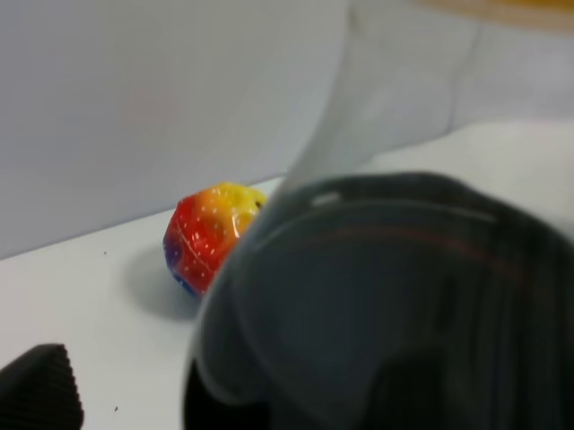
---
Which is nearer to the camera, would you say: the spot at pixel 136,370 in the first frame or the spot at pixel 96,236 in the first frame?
spot at pixel 136,370 in the first frame
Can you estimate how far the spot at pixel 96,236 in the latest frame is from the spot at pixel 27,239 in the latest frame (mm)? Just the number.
37
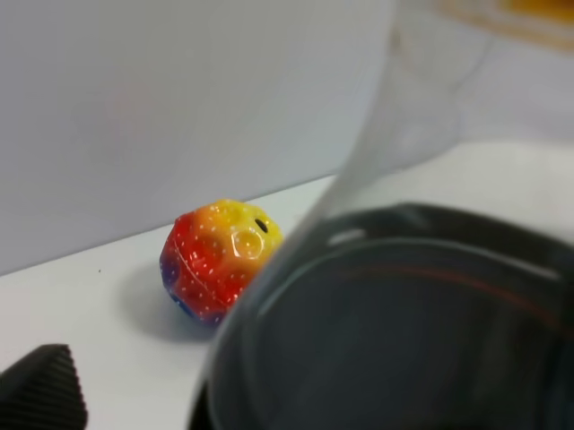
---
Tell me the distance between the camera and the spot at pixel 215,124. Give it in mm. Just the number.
345
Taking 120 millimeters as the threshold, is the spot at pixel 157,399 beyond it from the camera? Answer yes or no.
yes
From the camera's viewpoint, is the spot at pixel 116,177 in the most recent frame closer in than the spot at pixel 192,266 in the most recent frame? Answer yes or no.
no
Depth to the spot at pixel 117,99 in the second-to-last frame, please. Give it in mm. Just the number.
315
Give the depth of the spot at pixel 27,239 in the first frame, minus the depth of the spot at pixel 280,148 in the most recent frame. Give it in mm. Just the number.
-70
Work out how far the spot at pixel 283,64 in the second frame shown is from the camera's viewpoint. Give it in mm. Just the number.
347
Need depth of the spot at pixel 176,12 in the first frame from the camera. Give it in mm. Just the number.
303
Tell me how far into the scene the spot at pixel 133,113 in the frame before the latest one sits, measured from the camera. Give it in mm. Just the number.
324
